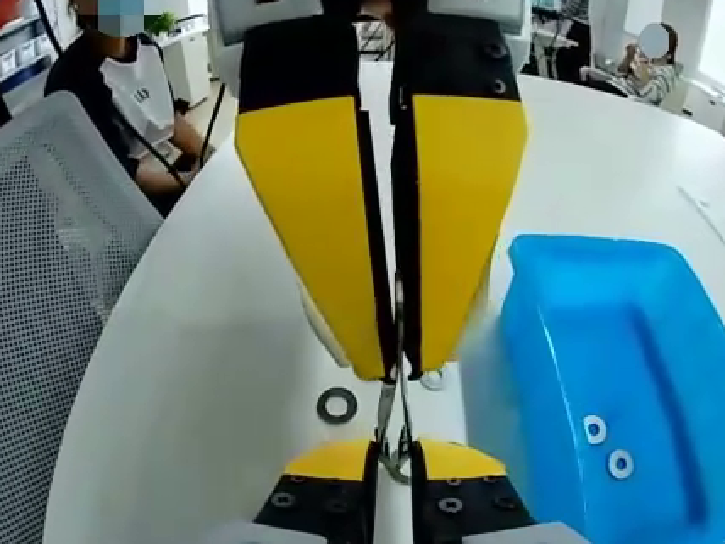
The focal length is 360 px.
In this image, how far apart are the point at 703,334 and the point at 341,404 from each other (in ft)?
0.661

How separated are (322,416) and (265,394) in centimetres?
3.2

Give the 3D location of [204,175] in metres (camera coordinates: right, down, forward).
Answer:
(-0.163, -0.098, 0.332)

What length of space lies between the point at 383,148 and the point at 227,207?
0.168m

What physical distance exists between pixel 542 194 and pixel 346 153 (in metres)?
0.290

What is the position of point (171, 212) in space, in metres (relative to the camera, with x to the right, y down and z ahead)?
(-0.172, -0.053, 0.288)

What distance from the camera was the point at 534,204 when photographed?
276 mm

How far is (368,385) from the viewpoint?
0.557ft

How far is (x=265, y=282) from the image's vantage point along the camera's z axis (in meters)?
0.222

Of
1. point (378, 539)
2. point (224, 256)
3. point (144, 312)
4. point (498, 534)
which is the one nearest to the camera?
point (498, 534)

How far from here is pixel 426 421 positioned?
0.508ft

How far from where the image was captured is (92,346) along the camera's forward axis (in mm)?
210

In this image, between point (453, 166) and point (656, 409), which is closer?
point (453, 166)

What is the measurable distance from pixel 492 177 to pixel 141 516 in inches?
7.68

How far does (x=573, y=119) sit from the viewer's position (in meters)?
0.443

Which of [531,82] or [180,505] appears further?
[531,82]

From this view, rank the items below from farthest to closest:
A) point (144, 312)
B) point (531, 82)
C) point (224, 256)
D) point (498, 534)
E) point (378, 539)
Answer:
point (531, 82) > point (224, 256) > point (144, 312) > point (378, 539) > point (498, 534)

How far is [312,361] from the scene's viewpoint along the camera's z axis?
0.181m

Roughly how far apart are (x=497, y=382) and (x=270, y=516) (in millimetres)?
137

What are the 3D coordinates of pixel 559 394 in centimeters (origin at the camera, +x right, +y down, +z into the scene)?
(7.1, 4.5, 11.1)

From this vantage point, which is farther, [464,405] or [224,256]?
[224,256]

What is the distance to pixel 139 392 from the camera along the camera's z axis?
16.6 cm

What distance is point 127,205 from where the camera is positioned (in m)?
0.253
